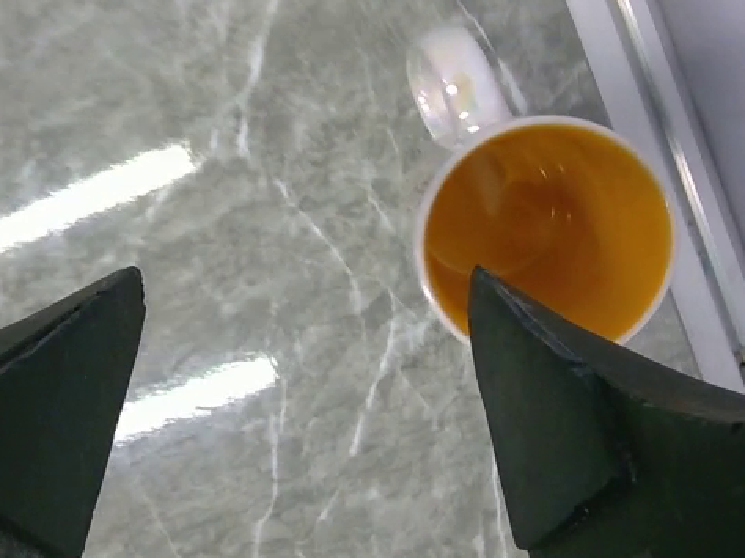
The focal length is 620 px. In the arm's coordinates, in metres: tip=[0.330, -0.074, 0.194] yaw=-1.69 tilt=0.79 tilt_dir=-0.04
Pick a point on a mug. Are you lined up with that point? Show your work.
Mug: at (547, 201)
Where the gripper would land if lowered vertically: (345, 209)
Gap right in the image ≈ 0.103 m
Gap up in the image ≈ 0.005 m
Image right, in the arm's axes = (cos(yaw), sin(yaw)) = (cos(-1.69), sin(-1.69)) = (-0.119, -0.993)
Image up, in the arm's axes = (-sin(yaw), cos(yaw)) = (0.993, -0.119)
Move = gap right × image right + gap up × image up = 0.103 × (-0.119, -0.993) + 0.005 × (0.993, -0.119) = (-0.007, -0.103) m
Target = tip + move = (0.330, -0.074) + (-0.007, -0.103) = (0.323, -0.177) m
Distance to move = √((-0.007)² + (-0.103)²) = 0.103 m
Lined up (within 0.02 m)? 0.103 ≥ 0.02, so no
